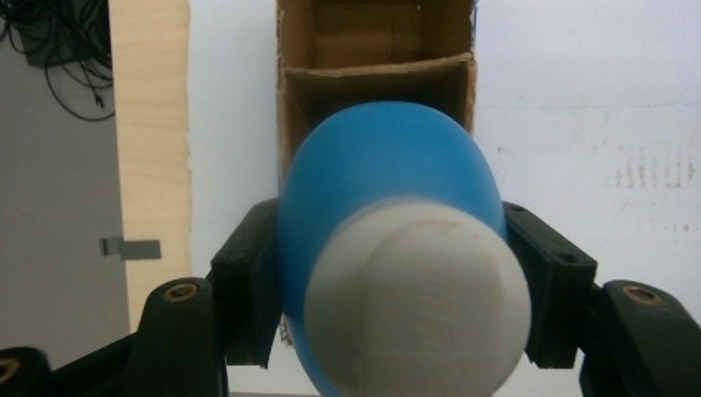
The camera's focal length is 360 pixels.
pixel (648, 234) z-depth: 36.1 cm.
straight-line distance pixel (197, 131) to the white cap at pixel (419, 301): 35.3 cm.
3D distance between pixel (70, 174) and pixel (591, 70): 127.7 cm.
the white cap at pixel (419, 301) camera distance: 5.8 cm.
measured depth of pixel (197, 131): 35.9 cm.
